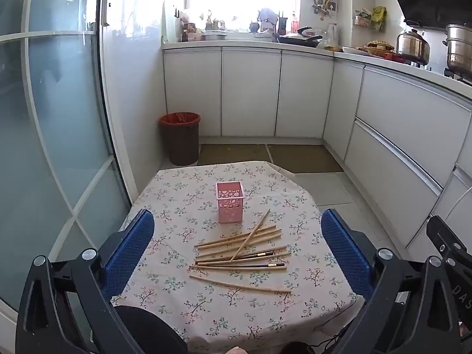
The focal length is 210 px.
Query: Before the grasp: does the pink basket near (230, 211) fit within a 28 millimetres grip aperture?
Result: Nope.
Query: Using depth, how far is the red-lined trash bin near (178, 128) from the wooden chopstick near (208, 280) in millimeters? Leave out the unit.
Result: 934
